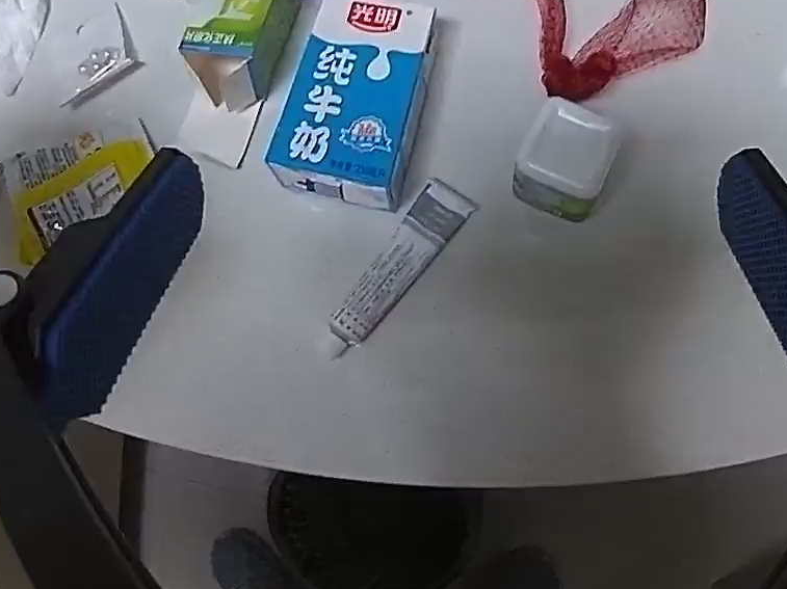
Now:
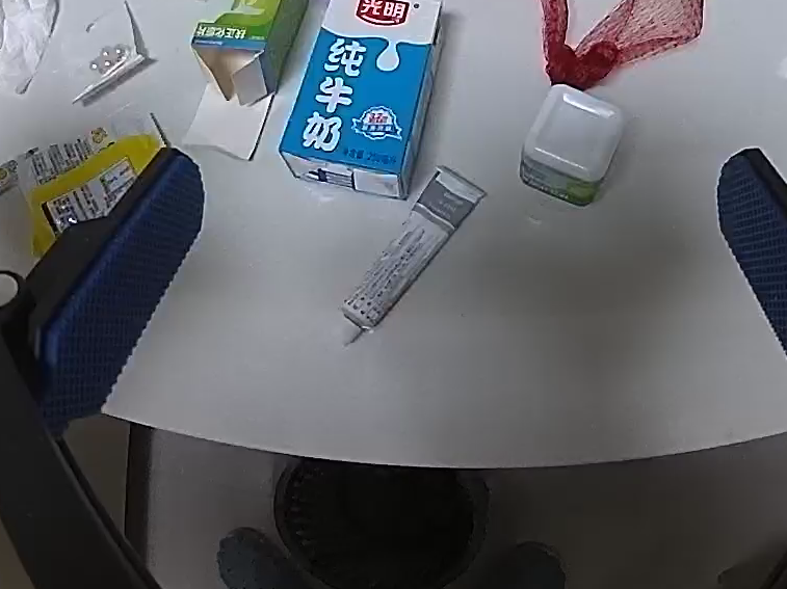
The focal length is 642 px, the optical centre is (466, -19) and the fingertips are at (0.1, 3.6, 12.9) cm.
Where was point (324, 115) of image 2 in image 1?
[312, 125]
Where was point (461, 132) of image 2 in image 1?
[454, 142]
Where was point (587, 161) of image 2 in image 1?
[581, 178]
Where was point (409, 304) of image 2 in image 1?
[397, 319]
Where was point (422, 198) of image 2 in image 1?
[412, 211]
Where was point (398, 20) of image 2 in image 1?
[390, 27]
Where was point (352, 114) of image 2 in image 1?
[341, 125]
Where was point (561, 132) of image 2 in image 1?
[555, 147]
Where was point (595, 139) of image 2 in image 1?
[590, 155]
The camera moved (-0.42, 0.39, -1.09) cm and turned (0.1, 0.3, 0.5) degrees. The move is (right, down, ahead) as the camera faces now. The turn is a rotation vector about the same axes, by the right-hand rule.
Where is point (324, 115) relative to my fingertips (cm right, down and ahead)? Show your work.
Same point in image 1: (312, 125)
Lens distortion: too large to triangulate
Estimated depth ≈ 31.8 cm
Right of the camera ≈ -7.2 cm
Down from the camera ≈ 6.9 cm
From the fingertips = (right, down, depth) - fingertips = (-7.2, 6.9, 31.8) - (0.1, 3.6, 12.9) = (-7.3, 3.3, 18.9) cm
If I closed now, would that point be between the fingertips? no
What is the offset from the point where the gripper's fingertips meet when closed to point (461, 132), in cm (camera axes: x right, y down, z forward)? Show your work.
Same point in image 1: (454, 142)
Lens distortion: too large to triangulate
Estimated depth ≈ 35.4 cm
Right of the camera ≈ -0.3 cm
Down from the camera ≈ 8.5 cm
From the fingertips = (right, down, depth) - fingertips = (-0.3, 8.5, 35.4) - (0.1, 3.6, 12.9) = (-0.4, 4.9, 22.5) cm
If I closed now, would that point be between the fingertips? no
